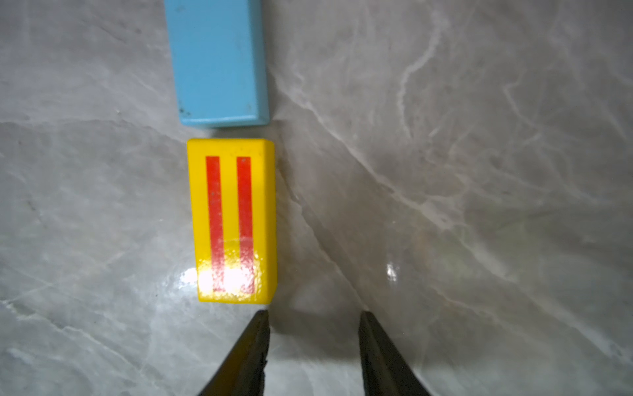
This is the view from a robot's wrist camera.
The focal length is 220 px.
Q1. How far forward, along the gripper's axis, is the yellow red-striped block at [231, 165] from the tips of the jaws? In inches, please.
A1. 0.5 inches

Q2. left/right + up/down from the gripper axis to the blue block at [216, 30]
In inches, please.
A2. left 1.3 inches and up 4.0 inches

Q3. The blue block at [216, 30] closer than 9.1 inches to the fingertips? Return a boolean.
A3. true

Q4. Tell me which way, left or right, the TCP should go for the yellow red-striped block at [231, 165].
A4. left

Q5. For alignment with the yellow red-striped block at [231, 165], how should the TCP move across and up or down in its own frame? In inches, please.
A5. left 1.2 inches and up 2.4 inches

